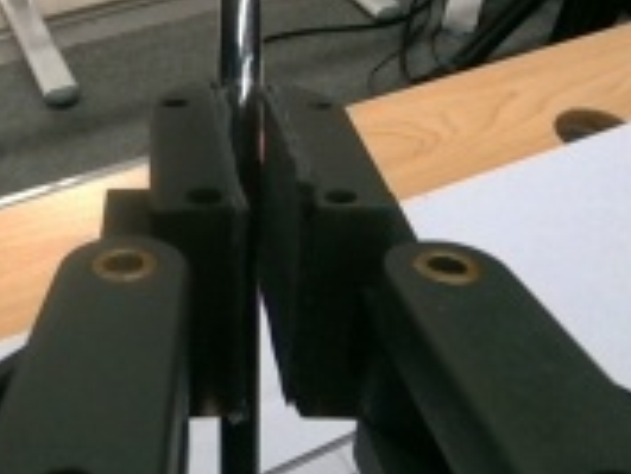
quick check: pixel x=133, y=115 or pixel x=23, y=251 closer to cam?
pixel x=23, y=251

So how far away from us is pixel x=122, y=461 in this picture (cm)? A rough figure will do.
5

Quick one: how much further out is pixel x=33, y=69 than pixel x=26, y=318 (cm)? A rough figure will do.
113

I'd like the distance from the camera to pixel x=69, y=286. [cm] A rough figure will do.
7

